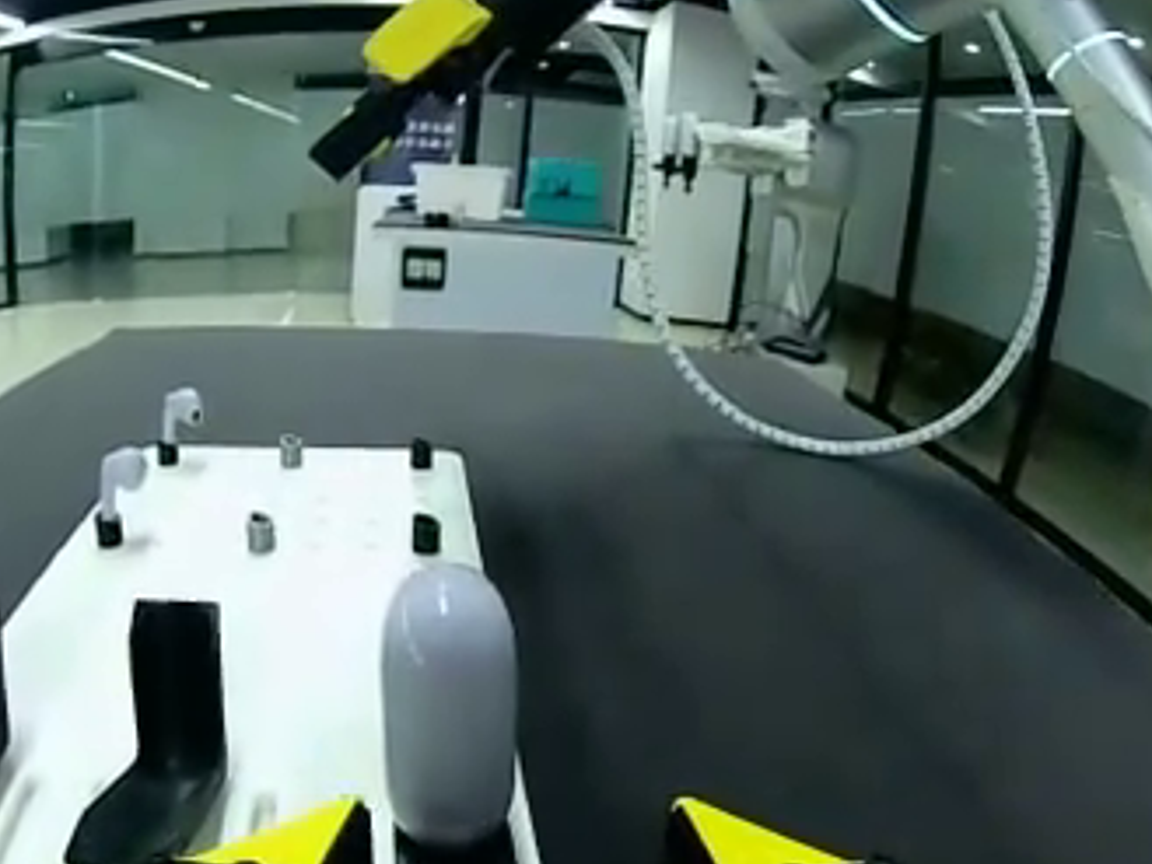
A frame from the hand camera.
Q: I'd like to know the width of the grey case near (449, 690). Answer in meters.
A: It's about 0.021 meters across.
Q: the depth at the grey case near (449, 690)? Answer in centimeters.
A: I'd say 11.1 centimeters.
